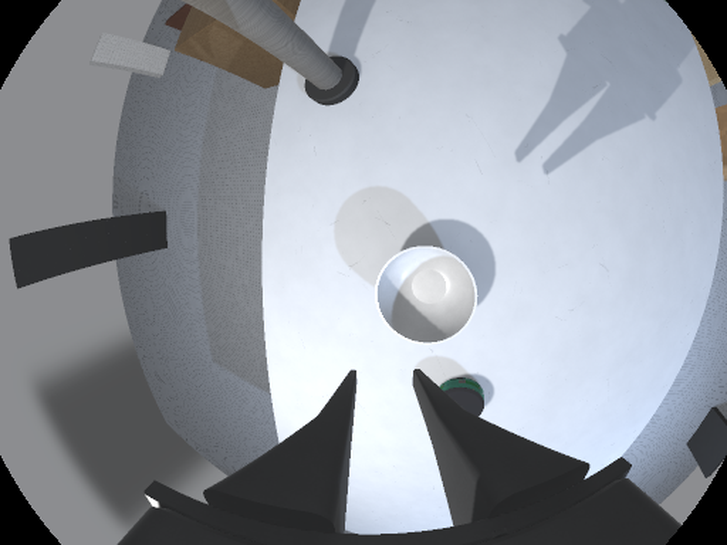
What distance is pixel <305, 342> from the camera at? Round it.
46 centimeters
Estimate the camera's range to pixel <372, 400>. Round it.
44 centimeters
What's the camera's distance to pixel <426, 127>? Round it.
31 centimeters
How far from the camera would you say the bowl located at <426, 294> is? Round it.
36 centimeters
What's the depth of the can located at <466, 393> in this frame? Round it.
34 centimeters
